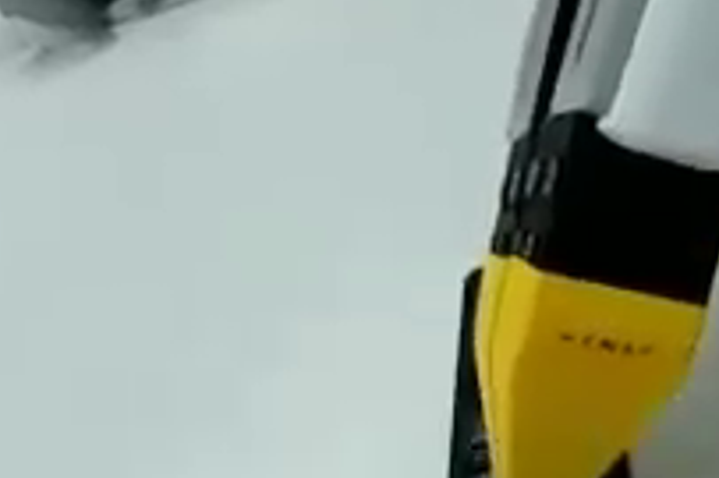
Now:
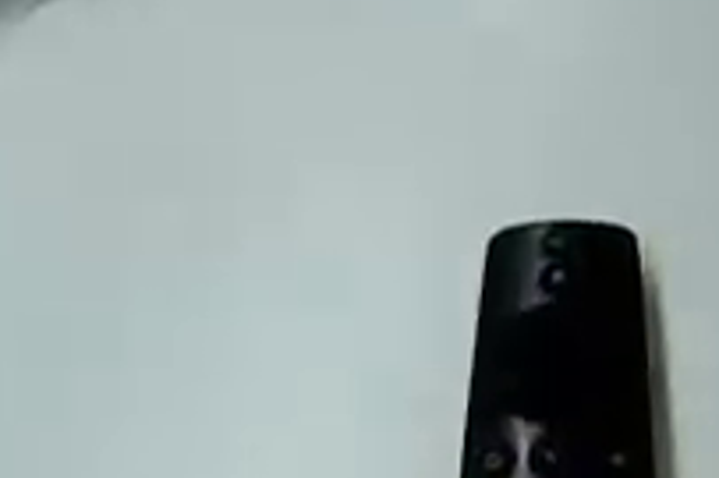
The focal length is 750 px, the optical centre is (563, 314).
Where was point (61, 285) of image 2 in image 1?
[13, 277]
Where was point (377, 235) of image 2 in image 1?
[246, 264]
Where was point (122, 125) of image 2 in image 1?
[102, 163]
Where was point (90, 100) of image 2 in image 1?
[88, 141]
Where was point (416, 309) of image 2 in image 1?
[248, 324]
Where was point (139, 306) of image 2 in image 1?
[59, 299]
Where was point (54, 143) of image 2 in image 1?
[50, 171]
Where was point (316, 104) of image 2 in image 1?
[250, 159]
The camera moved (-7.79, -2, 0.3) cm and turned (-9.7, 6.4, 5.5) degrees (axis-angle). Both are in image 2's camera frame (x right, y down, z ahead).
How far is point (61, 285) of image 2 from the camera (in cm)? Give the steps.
Match in image 1: (13, 277)
Lens distortion: too large to triangulate
Depth ≈ 19.6 cm
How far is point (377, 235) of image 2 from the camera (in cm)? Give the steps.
Match in image 1: (246, 264)
Lens distortion: too large to triangulate
Depth ≈ 20.7 cm
